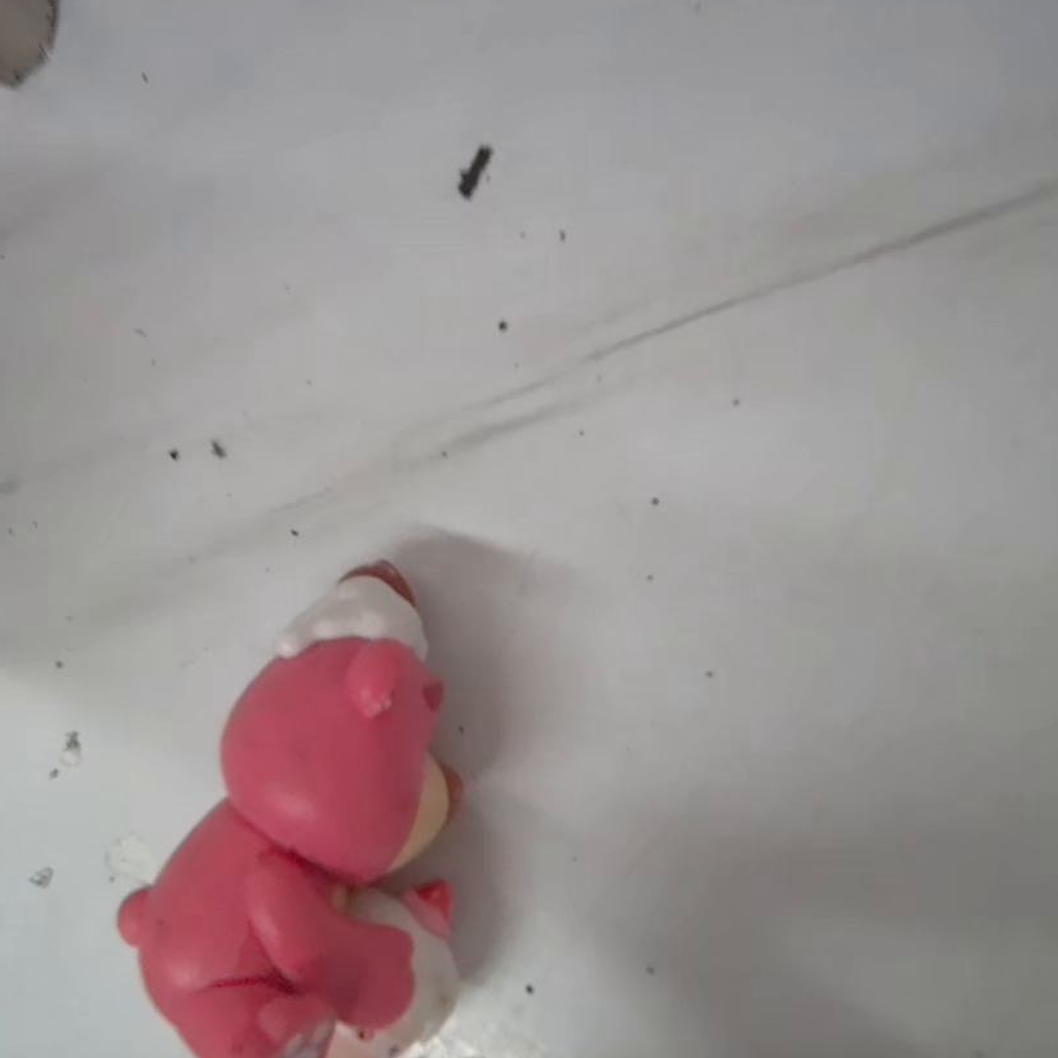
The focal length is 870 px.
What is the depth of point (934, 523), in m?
0.111
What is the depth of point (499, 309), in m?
0.138
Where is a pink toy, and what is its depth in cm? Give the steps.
Pixel: (336, 778)
Edges: (275, 842), (424, 653)
Apparent size = √((424 - 275)² + (842 - 653)²) = 241 px
Actual size ≈ 2.9 cm
Depth = focal length × actual size / apparent size = 870 × 2.9 / 241 = 10.5 cm
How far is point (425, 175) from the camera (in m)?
0.145
